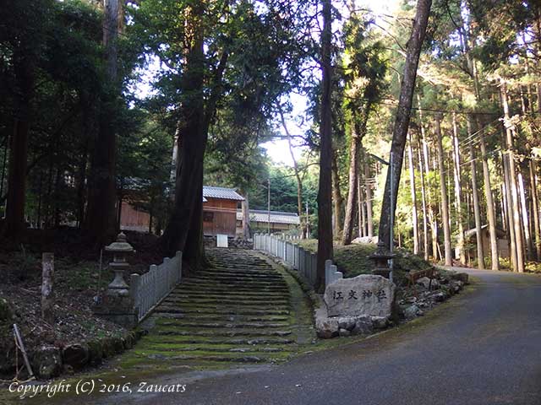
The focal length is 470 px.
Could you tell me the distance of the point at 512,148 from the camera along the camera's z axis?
2291 centimetres

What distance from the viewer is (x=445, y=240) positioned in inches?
1153

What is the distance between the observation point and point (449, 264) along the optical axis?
29.6 metres

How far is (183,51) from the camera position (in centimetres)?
1795

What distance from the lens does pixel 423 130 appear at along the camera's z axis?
104 ft

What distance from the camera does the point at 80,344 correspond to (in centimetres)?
729

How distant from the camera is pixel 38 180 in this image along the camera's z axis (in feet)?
60.8

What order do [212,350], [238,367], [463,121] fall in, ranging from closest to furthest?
[238,367], [212,350], [463,121]

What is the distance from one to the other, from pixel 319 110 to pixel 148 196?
936 cm

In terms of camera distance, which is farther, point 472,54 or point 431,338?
point 472,54

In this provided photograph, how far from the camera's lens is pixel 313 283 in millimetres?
16219

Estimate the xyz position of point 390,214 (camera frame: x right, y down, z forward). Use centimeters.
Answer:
(291, 30, 1147)

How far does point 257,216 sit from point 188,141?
35044 millimetres

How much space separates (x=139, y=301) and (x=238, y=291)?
517 cm

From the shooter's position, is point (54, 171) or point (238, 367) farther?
point (54, 171)

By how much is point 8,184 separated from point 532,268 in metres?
26.8

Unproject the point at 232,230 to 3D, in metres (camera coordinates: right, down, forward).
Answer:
(-3.08, 2.32, 38.59)

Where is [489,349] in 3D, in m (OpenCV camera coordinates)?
(3.29, 2.21, 7.07)

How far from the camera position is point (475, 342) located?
7691 millimetres

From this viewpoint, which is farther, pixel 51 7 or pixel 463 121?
pixel 463 121

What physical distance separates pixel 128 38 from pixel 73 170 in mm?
5320

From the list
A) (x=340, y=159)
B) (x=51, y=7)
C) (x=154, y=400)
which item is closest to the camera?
(x=154, y=400)

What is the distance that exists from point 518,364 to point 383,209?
240 inches
